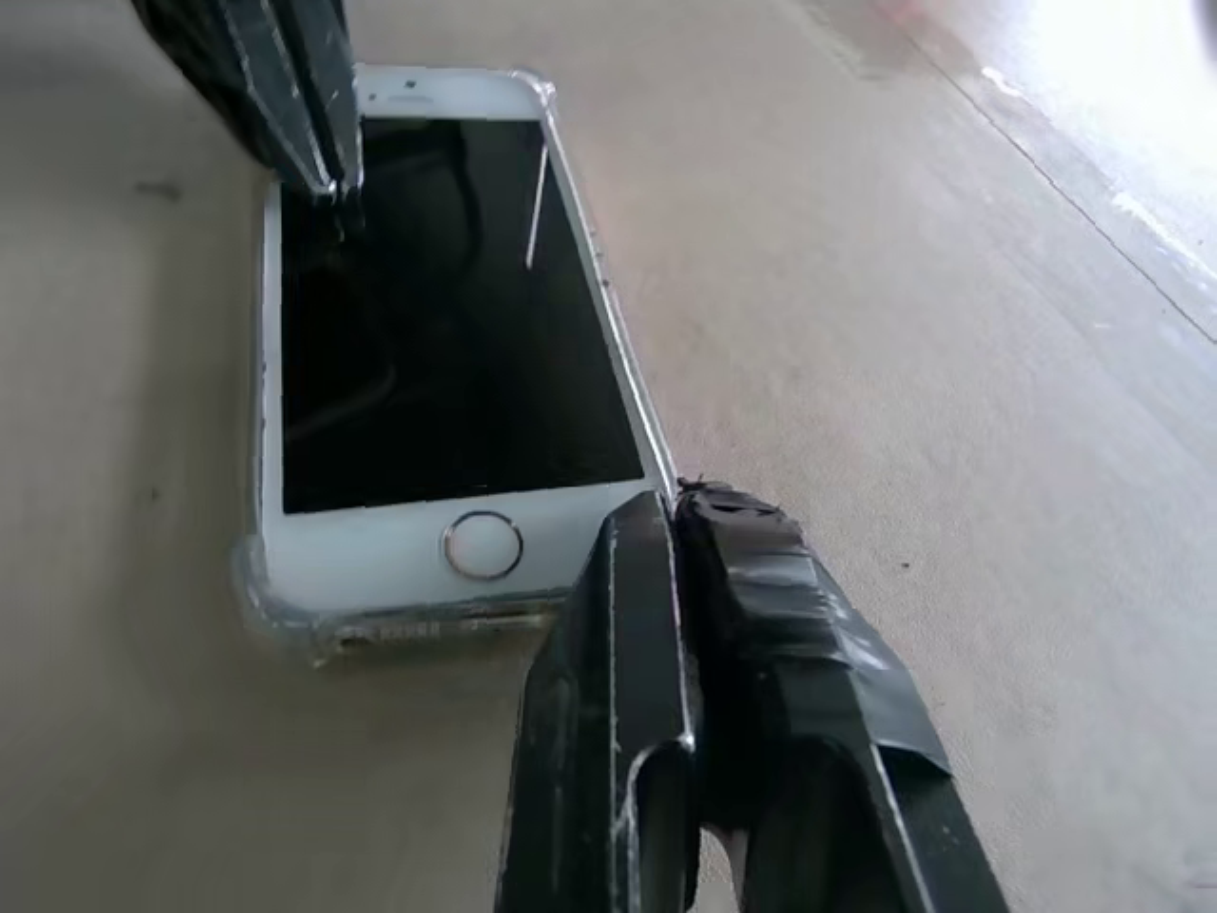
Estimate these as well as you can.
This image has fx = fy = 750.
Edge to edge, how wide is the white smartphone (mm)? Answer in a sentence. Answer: The real-world width of the white smartphone is close to 56 millimeters.
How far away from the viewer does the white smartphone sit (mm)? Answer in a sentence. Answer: From the look of it, the white smartphone is 99 millimeters from the camera.
